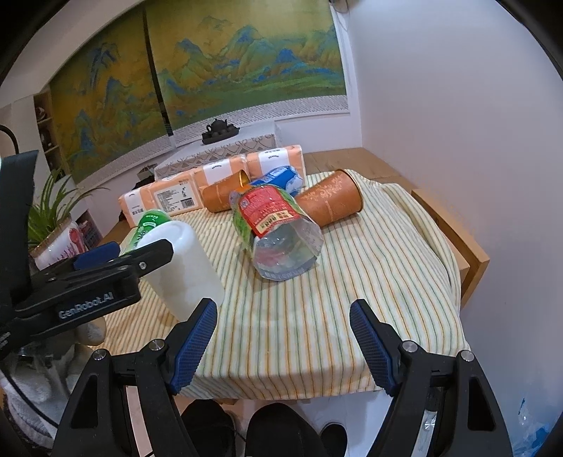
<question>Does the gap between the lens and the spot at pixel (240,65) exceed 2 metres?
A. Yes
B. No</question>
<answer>B.</answer>
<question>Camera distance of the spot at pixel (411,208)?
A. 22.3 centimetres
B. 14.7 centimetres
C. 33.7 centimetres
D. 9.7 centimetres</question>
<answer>C.</answer>
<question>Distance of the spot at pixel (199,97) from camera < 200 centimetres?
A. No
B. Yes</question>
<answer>B.</answer>
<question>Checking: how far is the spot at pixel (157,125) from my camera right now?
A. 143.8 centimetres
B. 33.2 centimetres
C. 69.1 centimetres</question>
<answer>A.</answer>
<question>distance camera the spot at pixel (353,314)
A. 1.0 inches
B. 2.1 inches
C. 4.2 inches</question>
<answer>C.</answer>
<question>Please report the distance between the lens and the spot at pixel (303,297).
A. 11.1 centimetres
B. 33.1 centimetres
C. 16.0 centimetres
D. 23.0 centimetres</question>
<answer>D.</answer>
